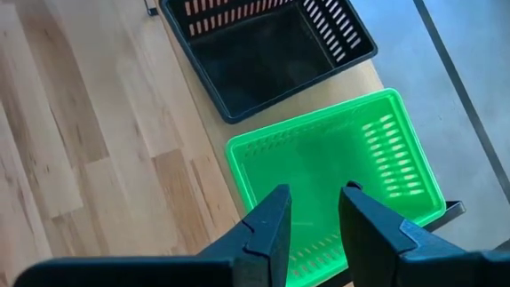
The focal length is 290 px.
Input: In the photo, is the green basket at column 348, row 142 right or left of the black basket at column 271, row 37?
Output: right
Input: Which way does the black basket at column 271, row 37 have to go in the picture to reach the green basket at column 348, row 142? Up or down?
Output: down
